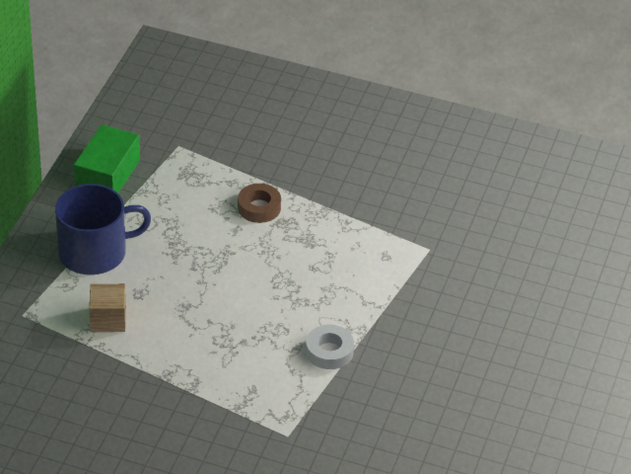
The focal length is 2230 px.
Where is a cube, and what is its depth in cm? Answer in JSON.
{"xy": [107, 307], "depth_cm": 290.5}
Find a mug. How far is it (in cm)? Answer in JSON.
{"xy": [94, 228], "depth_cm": 306.8}
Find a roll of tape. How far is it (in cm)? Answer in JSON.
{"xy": [259, 195], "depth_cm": 311.8}
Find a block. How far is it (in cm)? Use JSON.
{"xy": [107, 158], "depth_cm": 310.5}
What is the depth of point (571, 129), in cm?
433.4
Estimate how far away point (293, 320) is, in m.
2.962
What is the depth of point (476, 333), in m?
2.957
